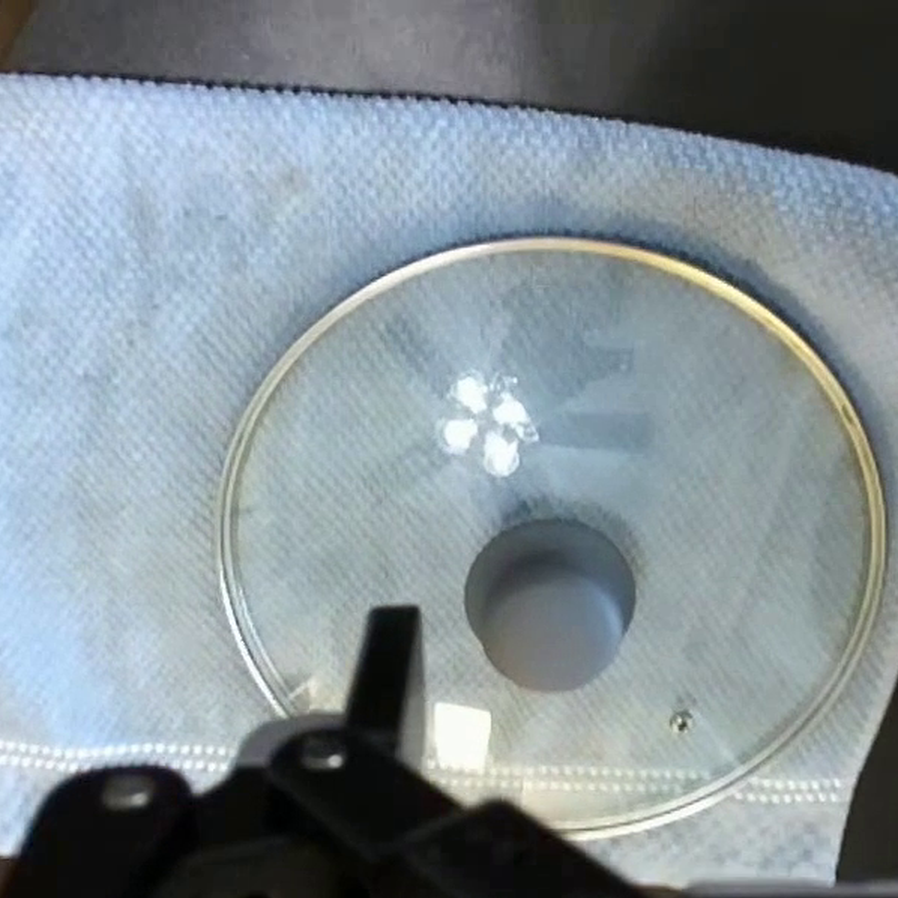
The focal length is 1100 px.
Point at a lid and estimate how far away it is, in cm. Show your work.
Position in the image: (550, 455)
Edges: (263, 384), (853, 659)
Size in pixels = sqrt((853 - 263)**2 + (659 - 384)**2) = 651 px
True size ~ 25.9 cm
Distance = focal length * true size / size in pixels = 1100 * 25.9 / 651 = 43.8 cm
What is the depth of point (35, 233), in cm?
39.1
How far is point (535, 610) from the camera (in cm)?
37.8
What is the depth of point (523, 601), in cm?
37.8
